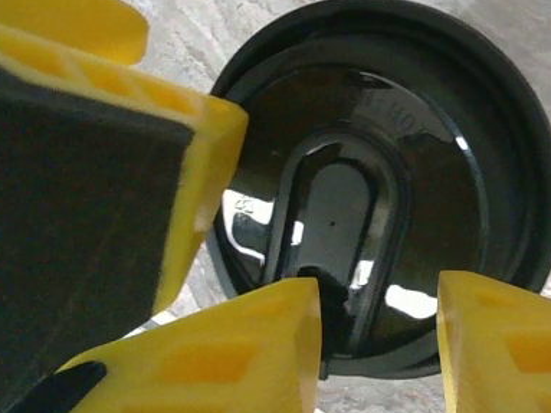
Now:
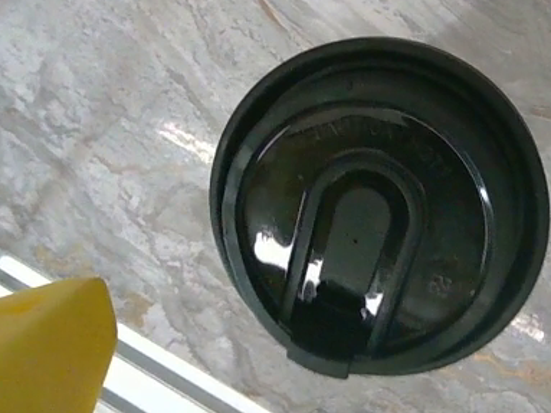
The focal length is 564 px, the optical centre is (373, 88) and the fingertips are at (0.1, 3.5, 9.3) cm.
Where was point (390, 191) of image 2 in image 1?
[370, 169]
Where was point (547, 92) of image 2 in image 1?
out of view
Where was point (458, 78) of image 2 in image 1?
[452, 40]
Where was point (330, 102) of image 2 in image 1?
[304, 64]
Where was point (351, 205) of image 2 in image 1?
[328, 182]
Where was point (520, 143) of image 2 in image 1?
[525, 113]
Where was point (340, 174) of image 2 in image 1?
[316, 147]
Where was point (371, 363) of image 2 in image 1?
[353, 362]
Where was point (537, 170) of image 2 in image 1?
[545, 143]
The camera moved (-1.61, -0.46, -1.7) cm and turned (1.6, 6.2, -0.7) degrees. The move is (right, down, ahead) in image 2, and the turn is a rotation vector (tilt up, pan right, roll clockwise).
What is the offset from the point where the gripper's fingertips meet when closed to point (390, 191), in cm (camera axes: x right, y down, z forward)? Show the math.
Same point in image 1: (370, 169)
Lens distortion: small
Without the rotation = (370, 169) rotated by (-1.6, -6.2, 0.7) degrees = (307, 185)
Disparity in x = 307 - 390 = -83 px
Pixels from centre = 307 - 373 = -66 px
Depth = (focal length * move right - pixels from centre * move ahead) / disparity = (564 * (-1.61) - (-66) * (-1.7)) / (-83) = (-908.04 - 112.2) / (-83) = -1020.24 / (-83) = 12.3 cm
Right of the camera = (x - centre x) * depth / focal length = (390 - 373) * 12.3 / 564 = 0.4 cm
Down from the camera = (y - centre y) * depth / focal length = (191 - 88) * 12.3 / 564 = 2.2 cm
Offset = (right, down, depth) - fingertips = (0.4, 2.2, 12.3) - (0.1, 3.5, 9.3) = (0.3, -1.3, 3.0) cm
Between the fingers? no
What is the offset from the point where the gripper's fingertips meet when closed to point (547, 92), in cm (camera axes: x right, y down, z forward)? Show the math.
Same point in image 1: out of view, so can't triangulate
Depth ~ 24.0 cm
Right of the camera = (x - centre x) * depth / focal length = (547 - 373) * 24.0 / 564 = 7.4 cm
Down from the camera = (y - centre y) * depth / focal length = (92 - 88) * 24.0 / 564 = 0.2 cm
Offset = (right, down, depth) - fingertips = (7.4, 0.2, 24.0) - (0.1, 3.5, 9.3) = (7.3, -3.3, 14.7) cm
Between the fingers? no
